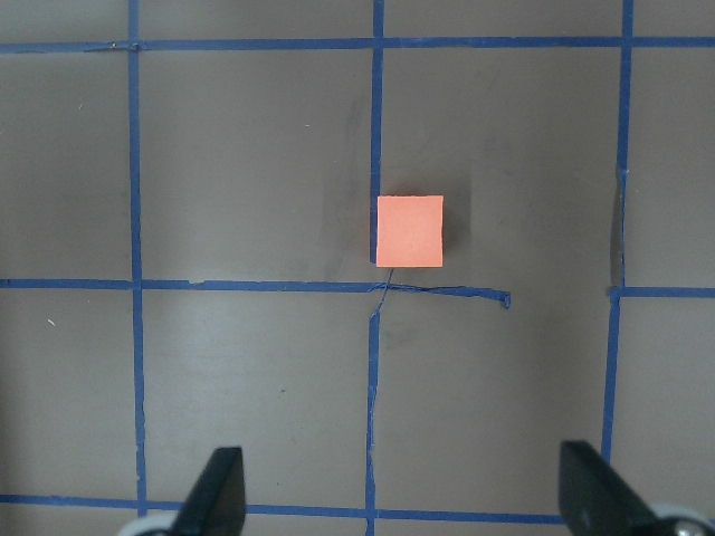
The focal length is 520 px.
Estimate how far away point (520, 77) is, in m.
0.500
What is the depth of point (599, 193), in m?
0.506
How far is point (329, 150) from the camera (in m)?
0.515
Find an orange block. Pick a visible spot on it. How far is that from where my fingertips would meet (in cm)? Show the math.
Where the fingertips would meet: pixel (398, 455), depth ≈ 16.0 cm
Orange block: pixel (408, 220), depth ≈ 46.2 cm
Forward = object depth − fingertip depth = 46.2 − 16.0 = 30.2 cm
Right of the fingertips ≈ 3.1 cm
Down from the fingertips ≈ -10.0 cm
Straight-line distance = √(forward² + right² + down²) = √(30.2² + 3.1² + (-10.0)²) = 32.0 cm
